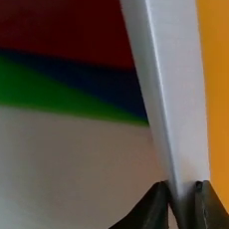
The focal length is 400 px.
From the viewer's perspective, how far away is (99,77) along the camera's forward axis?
26.5 cm

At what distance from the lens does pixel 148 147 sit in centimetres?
27.5

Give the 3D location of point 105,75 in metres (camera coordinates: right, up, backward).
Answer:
(-0.005, 0.025, -0.265)

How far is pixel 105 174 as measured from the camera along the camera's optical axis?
26.8cm

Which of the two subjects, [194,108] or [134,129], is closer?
[194,108]

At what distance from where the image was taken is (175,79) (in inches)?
5.31

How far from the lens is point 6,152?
259 mm

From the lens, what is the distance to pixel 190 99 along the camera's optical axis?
14.1 cm

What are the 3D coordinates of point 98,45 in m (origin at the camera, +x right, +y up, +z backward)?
(-0.009, 0.043, -0.257)

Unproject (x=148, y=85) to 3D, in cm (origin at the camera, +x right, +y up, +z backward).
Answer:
(1.2, 1.0, -13.2)

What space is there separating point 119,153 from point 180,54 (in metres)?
0.143

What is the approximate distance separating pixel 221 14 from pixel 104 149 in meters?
0.125

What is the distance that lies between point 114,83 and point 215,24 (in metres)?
0.082

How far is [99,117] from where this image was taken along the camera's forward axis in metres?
0.268

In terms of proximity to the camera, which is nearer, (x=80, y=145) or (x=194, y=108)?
(x=194, y=108)

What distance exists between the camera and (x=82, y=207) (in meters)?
0.263

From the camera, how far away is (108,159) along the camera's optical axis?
269mm

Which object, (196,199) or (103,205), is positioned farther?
(103,205)

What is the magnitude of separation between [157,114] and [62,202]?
14.9 centimetres
